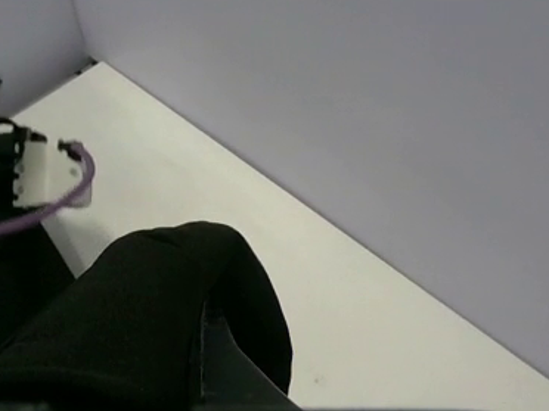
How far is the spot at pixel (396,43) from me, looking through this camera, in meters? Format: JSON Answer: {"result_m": 0.446}
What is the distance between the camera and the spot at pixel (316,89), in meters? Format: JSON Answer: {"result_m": 0.544}
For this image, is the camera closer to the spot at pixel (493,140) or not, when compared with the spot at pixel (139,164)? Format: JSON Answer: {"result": true}
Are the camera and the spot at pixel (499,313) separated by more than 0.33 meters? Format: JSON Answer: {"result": true}
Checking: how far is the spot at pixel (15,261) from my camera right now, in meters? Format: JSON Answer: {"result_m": 0.641}
